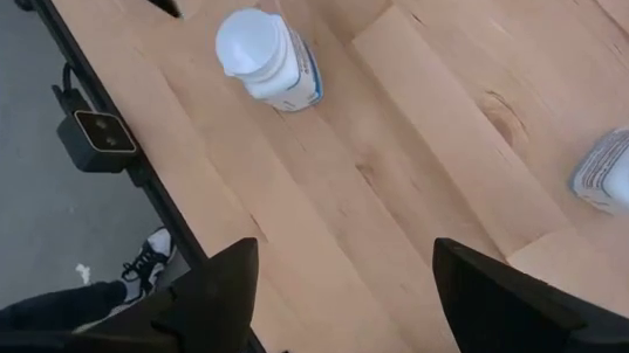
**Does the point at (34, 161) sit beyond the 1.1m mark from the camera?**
yes

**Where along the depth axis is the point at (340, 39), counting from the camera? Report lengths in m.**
0.292m

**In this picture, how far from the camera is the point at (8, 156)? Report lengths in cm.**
156.2cm

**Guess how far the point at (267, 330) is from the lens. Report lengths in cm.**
30.9cm

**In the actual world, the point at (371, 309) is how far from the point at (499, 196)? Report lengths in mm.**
121mm

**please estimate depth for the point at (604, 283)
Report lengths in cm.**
23.8cm

